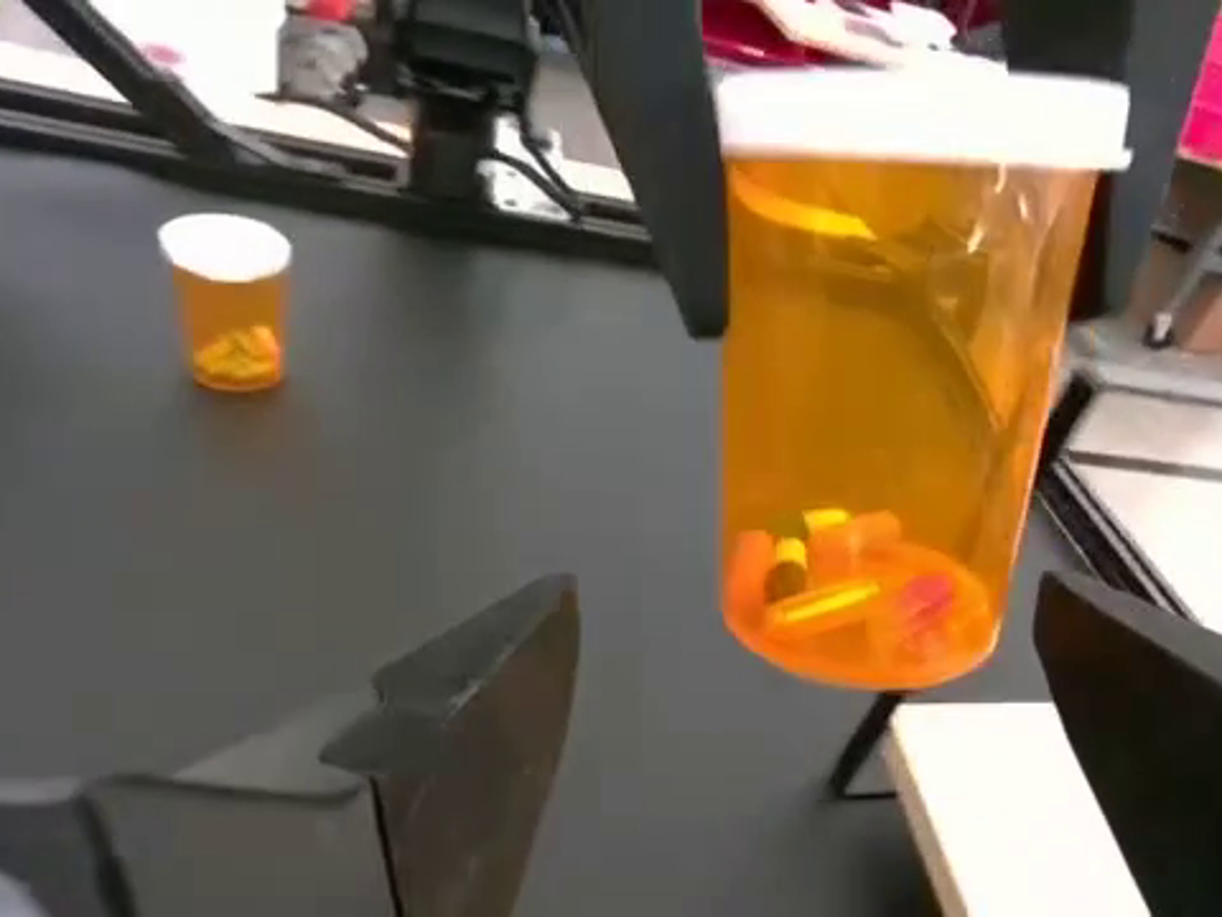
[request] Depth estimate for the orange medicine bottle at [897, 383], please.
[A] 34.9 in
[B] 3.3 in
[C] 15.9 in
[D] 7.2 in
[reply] B
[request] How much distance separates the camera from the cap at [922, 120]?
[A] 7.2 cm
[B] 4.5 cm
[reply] A
